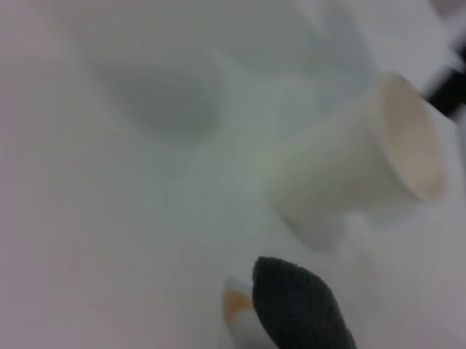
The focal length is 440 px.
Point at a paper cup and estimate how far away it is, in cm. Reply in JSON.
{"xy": [374, 155], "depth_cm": 20.1}
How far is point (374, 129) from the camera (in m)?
0.20
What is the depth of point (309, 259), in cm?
26.8
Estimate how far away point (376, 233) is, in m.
0.34
